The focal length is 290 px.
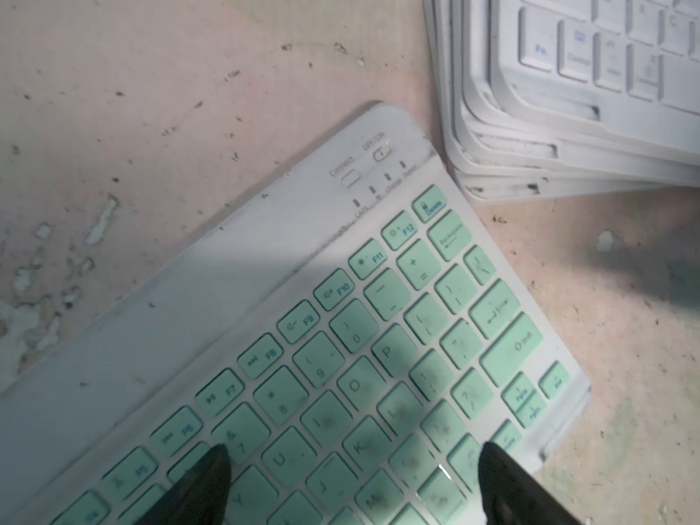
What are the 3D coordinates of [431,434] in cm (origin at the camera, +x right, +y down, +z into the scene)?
(2.9, 5.8, 10.3)

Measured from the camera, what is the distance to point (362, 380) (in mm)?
101

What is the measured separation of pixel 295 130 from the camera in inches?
4.21

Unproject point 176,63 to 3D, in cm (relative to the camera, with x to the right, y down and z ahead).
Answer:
(-5.7, -6.1, 10.0)

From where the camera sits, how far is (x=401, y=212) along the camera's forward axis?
111 millimetres

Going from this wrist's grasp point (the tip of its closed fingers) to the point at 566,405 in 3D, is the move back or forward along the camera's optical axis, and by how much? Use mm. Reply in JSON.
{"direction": "forward", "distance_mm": 22}

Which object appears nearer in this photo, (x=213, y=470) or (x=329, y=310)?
(x=213, y=470)

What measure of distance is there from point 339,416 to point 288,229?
62 mm

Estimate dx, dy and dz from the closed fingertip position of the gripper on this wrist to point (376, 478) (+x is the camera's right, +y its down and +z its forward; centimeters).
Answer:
(0.6, 1.5, 0.4)

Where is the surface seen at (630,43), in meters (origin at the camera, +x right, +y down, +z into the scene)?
(0.103, -0.075, 0.108)

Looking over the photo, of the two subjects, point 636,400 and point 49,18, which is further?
point 636,400

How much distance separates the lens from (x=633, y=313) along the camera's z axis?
127mm

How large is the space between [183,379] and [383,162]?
0.10 metres

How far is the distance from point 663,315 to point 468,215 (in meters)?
0.11

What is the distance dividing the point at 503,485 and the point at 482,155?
0.10 m

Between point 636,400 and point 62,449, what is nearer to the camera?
point 62,449

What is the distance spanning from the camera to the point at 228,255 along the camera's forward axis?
0.10 metres

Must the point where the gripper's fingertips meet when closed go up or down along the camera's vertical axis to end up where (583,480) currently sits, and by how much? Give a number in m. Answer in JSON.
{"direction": "down", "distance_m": 0.031}

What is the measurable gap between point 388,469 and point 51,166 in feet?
0.46

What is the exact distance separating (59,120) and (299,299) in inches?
3.50

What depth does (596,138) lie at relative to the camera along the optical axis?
0.353ft

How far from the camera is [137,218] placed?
96 mm

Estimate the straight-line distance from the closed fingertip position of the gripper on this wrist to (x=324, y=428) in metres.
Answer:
0.01

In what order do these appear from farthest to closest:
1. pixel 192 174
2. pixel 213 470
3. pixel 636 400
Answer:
pixel 636 400, pixel 192 174, pixel 213 470

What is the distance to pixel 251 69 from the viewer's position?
105 millimetres

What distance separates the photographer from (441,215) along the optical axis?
0.371 feet

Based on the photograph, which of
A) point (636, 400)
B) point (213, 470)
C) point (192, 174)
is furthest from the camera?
point (636, 400)
